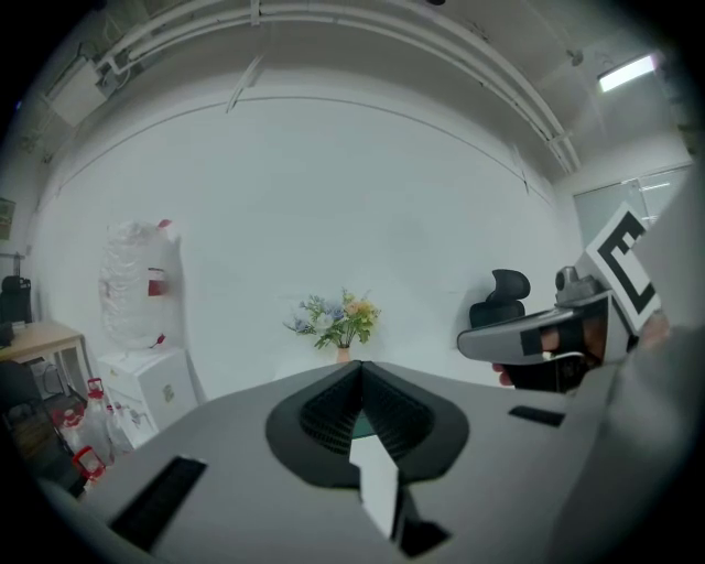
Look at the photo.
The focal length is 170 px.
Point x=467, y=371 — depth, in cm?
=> approx. 79.4 centimeters
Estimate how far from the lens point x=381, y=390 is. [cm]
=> approx. 8.0 centimeters
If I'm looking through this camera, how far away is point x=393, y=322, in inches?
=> approx. 28.0 inches
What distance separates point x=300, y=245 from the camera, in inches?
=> approx. 24.7 inches
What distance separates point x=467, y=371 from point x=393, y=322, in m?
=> approx. 0.609 meters
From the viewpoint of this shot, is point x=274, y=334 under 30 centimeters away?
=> no
